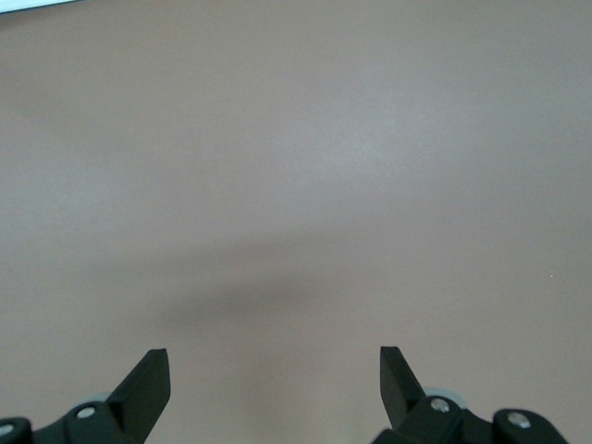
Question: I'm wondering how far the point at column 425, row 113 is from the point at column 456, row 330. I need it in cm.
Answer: Around 38.3cm

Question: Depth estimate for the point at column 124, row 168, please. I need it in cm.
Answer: Around 63.3cm

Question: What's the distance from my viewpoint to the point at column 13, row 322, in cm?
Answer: Around 67.4cm

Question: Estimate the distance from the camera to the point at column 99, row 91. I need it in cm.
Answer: Around 62.0cm

